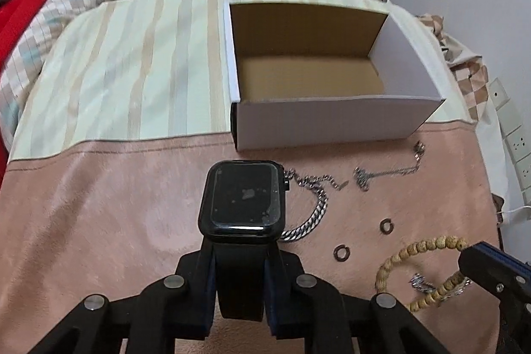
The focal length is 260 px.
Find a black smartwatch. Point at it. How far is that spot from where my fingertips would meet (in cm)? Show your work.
Where the fingertips would meet: pixel (237, 230), depth ≈ 13.1 cm
Black smartwatch: pixel (241, 218), depth ≈ 9.6 cm
Forward = object depth - fingertip depth = 9.6 - 13.1 = -3.5 cm
Right of the fingertips ≈ 0.2 cm
Down from the fingertips ≈ -1.4 cm
Total distance = √(forward² + right² + down²) = √((-3.5)² + 0.2² + (-1.4)²) = 3.8 cm
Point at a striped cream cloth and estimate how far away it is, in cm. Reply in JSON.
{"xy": [136, 68], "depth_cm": 26.7}
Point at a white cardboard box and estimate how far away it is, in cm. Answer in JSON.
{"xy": [315, 74], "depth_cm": 26.5}
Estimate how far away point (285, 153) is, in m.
0.228
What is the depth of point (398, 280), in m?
0.178
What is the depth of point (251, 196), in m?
0.103
